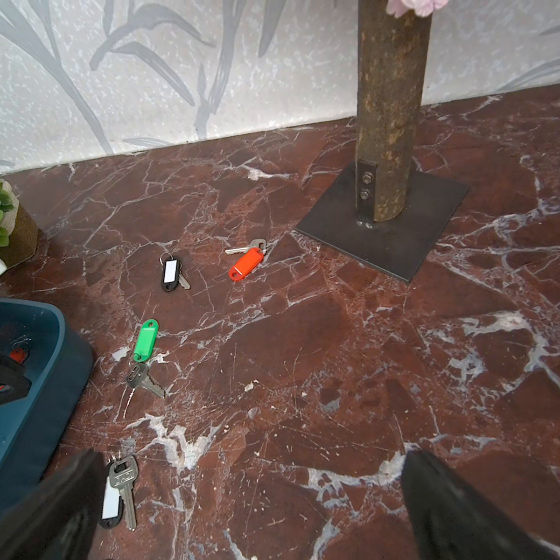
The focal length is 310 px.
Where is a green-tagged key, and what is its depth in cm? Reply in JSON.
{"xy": [149, 329], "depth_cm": 36.2}
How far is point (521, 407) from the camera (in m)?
0.243
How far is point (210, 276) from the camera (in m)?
0.386
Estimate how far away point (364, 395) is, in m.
0.273
